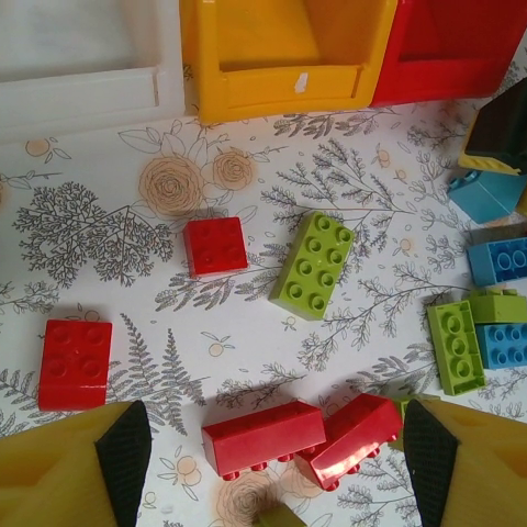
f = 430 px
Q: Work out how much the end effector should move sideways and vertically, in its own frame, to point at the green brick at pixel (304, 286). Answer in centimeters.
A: 2.0 cm to the right / 5.5 cm down.
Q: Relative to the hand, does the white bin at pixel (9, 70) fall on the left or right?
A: Left.
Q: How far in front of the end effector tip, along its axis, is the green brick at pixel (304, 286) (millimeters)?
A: 162 mm.
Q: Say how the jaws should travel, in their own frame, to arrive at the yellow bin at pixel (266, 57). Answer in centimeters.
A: 0.4 cm to the left / 7.2 cm up / 26.4 cm forward.
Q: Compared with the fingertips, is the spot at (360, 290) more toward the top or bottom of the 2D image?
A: Top.
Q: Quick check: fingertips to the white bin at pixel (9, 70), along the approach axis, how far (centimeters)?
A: 19.6 cm.
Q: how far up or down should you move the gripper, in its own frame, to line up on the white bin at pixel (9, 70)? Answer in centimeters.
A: 6.6 cm up.
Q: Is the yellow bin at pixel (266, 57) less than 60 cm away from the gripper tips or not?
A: Yep.
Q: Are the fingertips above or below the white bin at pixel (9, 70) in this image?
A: Below.
